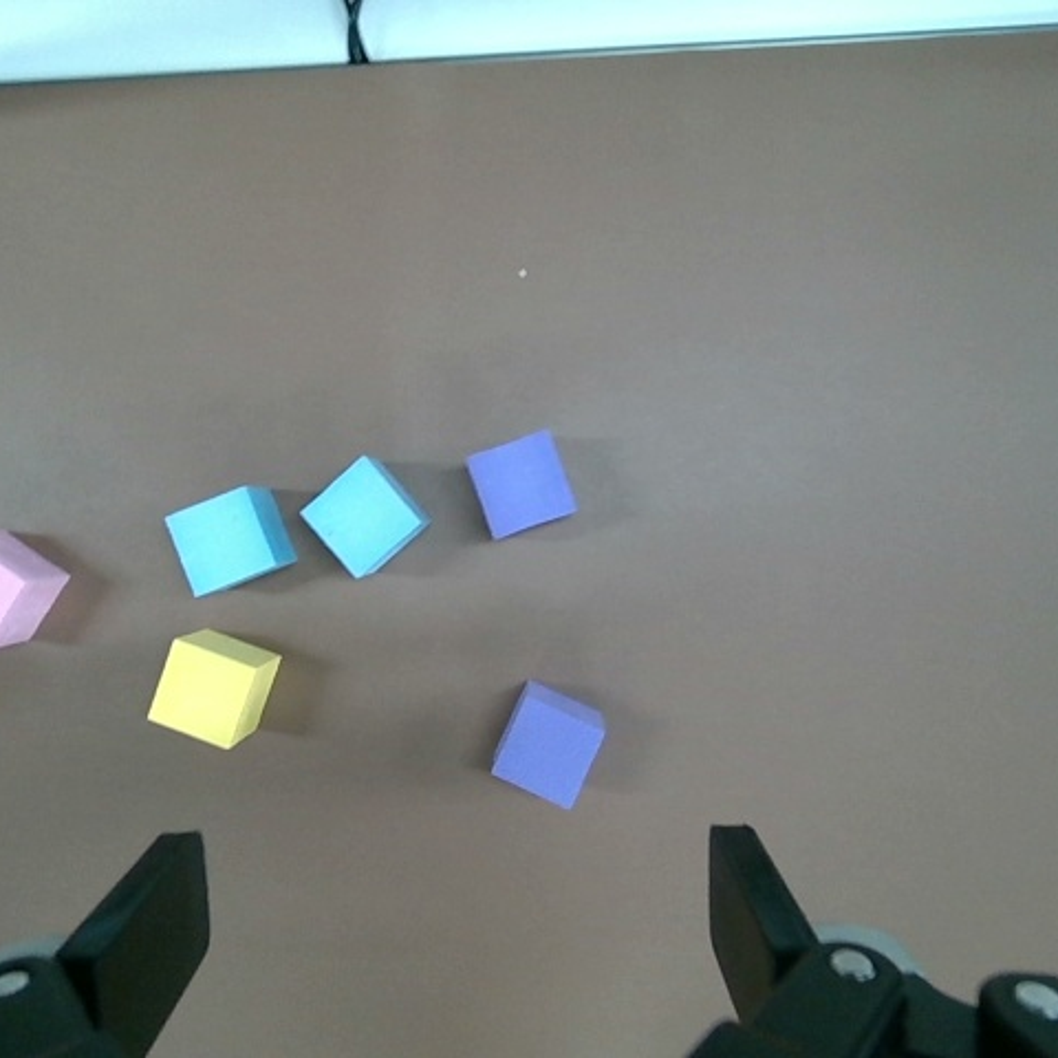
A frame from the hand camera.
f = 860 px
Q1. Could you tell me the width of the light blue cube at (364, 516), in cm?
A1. 6.4 cm wide.

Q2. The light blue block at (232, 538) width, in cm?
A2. About 7.3 cm.

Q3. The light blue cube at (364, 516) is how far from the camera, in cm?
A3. 58.5 cm from the camera.

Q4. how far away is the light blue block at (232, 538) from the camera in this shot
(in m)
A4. The light blue block at (232, 538) sits about 0.591 m away.

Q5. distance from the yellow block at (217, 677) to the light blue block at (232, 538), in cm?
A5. Estimated: 9.7 cm.

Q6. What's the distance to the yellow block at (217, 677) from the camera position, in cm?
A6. 59.2 cm or so.

